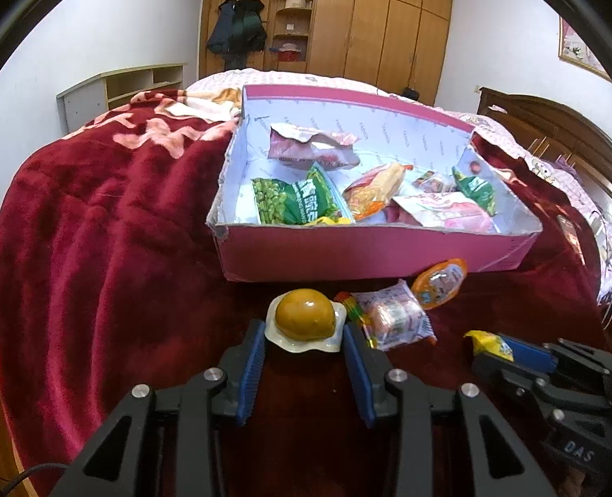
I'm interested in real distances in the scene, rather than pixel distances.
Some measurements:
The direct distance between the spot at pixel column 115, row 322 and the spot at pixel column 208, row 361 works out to 5.6 cm.
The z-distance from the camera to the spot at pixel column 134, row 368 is 9.1 cm.
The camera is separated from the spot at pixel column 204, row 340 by 11.7 cm.
